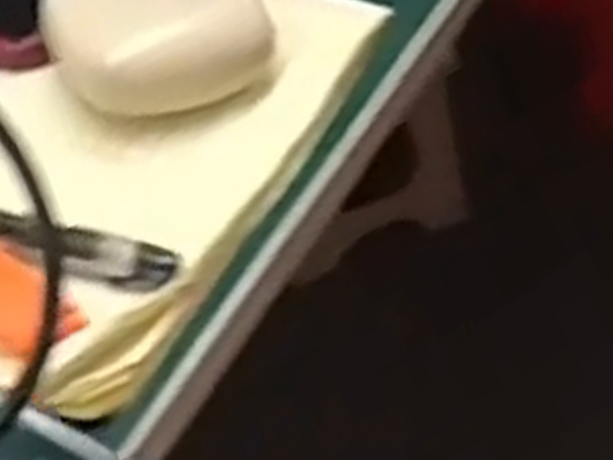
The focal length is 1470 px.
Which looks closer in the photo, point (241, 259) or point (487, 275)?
point (241, 259)

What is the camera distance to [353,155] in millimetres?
456

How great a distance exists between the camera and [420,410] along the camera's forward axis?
126.7 centimetres

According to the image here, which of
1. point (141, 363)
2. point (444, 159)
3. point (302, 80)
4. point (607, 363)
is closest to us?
point (141, 363)

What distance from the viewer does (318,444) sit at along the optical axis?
1309 mm

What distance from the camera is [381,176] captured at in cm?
131.2

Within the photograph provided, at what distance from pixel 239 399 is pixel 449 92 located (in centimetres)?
34.3

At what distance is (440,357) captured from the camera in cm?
126.0

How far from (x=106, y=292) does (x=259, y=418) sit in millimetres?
952

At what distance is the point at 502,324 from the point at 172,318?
0.848m

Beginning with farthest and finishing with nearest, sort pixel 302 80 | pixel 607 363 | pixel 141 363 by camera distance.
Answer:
pixel 607 363
pixel 302 80
pixel 141 363

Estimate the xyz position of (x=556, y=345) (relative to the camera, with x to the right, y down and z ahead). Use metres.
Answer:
(0.203, 0.093, 1.184)

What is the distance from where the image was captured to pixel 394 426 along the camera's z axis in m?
1.274

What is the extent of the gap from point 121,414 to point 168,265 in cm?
4.5

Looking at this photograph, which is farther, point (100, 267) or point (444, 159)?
point (444, 159)

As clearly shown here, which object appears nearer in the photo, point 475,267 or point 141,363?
point 141,363

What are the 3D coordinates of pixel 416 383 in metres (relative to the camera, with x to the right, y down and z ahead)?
(0.096, 0.134, 1.273)

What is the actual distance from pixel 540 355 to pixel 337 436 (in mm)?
213

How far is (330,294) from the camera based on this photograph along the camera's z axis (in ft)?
4.368

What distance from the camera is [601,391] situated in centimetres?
115.7

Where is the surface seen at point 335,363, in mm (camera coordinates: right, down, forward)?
(26, 119, 1313)

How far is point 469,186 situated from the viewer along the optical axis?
4.107 ft

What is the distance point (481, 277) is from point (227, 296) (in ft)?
2.747
